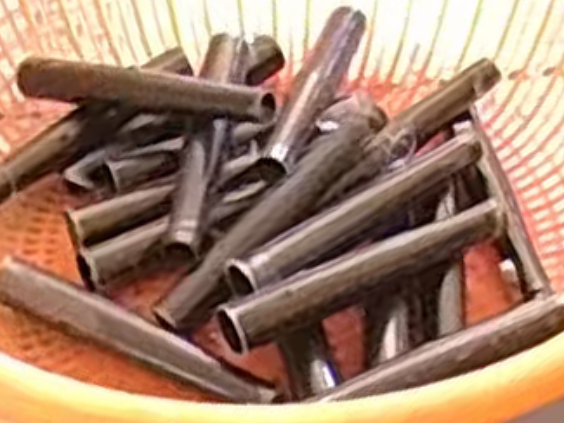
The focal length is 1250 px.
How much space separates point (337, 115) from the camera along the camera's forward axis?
60.4 centimetres

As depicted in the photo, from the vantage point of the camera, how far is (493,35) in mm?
683

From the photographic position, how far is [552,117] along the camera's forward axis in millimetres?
660

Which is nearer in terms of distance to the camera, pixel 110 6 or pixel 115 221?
pixel 115 221

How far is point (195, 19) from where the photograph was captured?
72.1 centimetres

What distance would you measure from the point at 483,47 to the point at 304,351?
0.736ft

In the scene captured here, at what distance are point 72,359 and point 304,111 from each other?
0.170 m

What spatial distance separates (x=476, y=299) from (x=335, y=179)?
0.291 ft

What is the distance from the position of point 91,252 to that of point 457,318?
176 mm

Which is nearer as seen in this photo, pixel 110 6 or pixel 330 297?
pixel 330 297

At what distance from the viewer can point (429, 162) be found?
2.012ft

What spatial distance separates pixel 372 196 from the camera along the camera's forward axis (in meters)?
0.600

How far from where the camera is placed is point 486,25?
68.4 cm

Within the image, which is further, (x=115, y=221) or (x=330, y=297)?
(x=115, y=221)

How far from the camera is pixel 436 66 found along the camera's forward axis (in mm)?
708

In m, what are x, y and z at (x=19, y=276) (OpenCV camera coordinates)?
(-0.120, 0.030, 0.582)

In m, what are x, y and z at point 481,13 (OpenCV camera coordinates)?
(0.110, -0.110, 0.684)

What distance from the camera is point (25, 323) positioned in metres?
0.588

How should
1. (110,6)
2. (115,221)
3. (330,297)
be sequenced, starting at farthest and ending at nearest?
(110,6) > (115,221) > (330,297)

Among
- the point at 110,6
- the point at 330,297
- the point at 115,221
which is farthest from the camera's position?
the point at 110,6

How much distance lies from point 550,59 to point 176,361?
267 millimetres

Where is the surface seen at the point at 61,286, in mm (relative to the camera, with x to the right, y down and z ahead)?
(-100, 34, 575)

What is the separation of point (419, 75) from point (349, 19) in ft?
0.168
